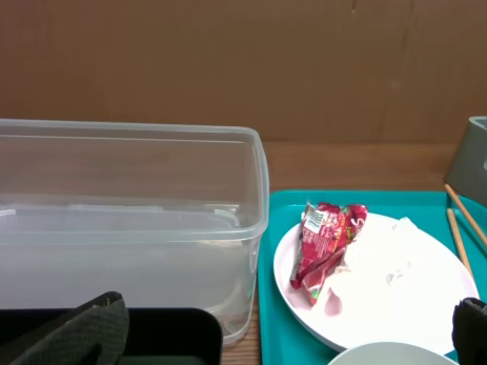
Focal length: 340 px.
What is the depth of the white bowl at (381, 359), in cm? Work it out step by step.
Real size ≈ 7.6 cm
Opposite edges: (332, 360), (450, 360)
Size in the image = 450 − 332 = 118 px
Depth = focal length × real size / size in the image = 340 × 7.6 / 118 = 21.9 cm
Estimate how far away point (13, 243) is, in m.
0.201
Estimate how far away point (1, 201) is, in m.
0.362
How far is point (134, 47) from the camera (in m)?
0.507
